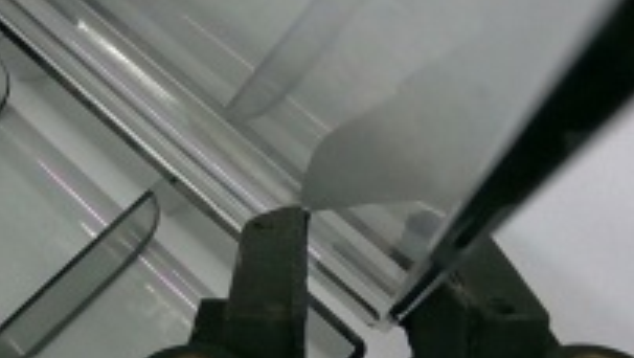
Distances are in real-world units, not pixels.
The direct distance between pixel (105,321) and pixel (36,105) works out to 0.07 m.
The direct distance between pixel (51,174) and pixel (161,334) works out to 0.05 m.
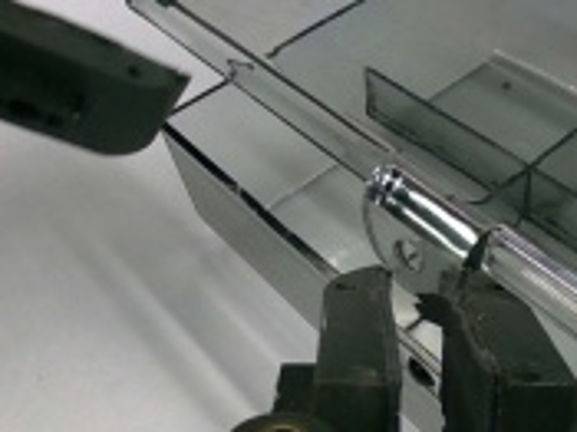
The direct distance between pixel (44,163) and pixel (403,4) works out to 0.13 m.
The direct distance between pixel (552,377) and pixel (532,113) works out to 0.17 m.
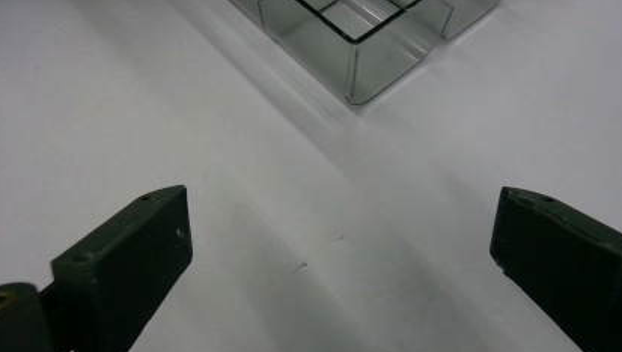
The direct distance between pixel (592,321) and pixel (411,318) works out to 0.06 m.
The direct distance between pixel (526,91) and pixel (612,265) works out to 0.12 m.
